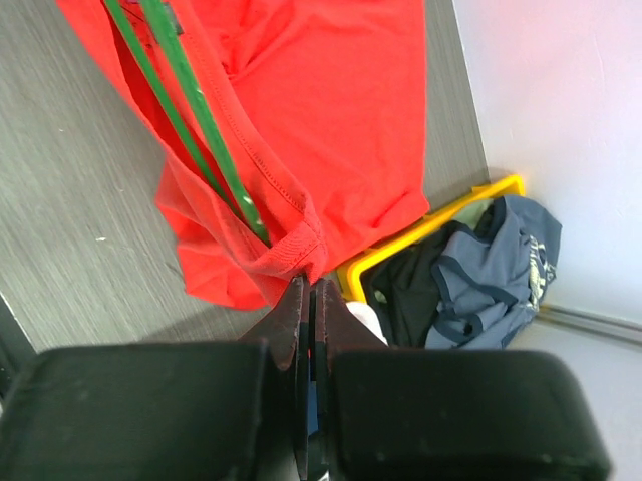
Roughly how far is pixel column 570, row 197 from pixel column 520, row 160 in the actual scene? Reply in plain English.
Straight-line distance, pixel column 570, row 197 to pixel column 520, row 160: 9.7 centimetres.
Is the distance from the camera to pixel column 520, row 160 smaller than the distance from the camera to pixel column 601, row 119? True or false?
false
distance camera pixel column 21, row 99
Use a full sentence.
The camera is separated from pixel column 21, row 99 by 35.9 centimetres.
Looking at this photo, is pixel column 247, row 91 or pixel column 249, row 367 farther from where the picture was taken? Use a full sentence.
Of the pair pixel column 247, row 91 and pixel column 249, row 367, the one farther out is pixel column 247, row 91.
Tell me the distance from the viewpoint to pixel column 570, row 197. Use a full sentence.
The distance from the camera to pixel column 570, row 197 comes out to 60.4 centimetres.
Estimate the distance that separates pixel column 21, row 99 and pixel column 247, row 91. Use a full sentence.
A string stretched from pixel column 21, row 99 to pixel column 247, row 91 would measure 21.9 centimetres.
